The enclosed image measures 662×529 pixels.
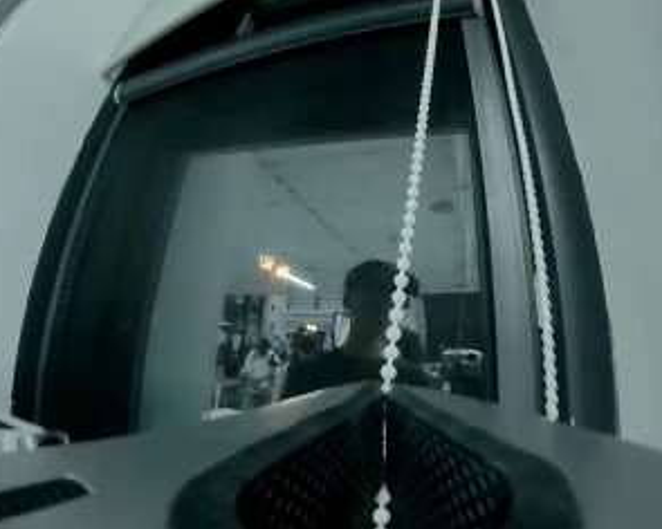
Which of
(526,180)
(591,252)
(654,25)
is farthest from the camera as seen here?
(526,180)

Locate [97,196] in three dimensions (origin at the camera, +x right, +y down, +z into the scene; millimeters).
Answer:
(-423, -110, 553)

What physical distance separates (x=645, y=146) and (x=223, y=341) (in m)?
0.42

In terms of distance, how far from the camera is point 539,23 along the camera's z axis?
0.893 feet

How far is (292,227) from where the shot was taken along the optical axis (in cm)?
39.5

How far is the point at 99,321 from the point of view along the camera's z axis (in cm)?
47.7

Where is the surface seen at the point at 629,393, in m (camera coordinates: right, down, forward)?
(0.199, 0.098, 0.178)

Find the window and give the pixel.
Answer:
(313, 243)

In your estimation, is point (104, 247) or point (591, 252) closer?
point (591, 252)

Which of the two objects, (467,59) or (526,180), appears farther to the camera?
(467,59)

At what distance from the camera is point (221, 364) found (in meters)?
0.39

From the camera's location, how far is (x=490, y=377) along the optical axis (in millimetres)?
271

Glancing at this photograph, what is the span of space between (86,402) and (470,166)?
0.61 metres

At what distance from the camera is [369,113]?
399mm

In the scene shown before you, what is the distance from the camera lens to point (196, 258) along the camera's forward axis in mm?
440

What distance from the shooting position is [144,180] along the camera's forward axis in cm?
52.5

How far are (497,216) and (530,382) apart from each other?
153mm

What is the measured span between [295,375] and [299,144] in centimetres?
28.0
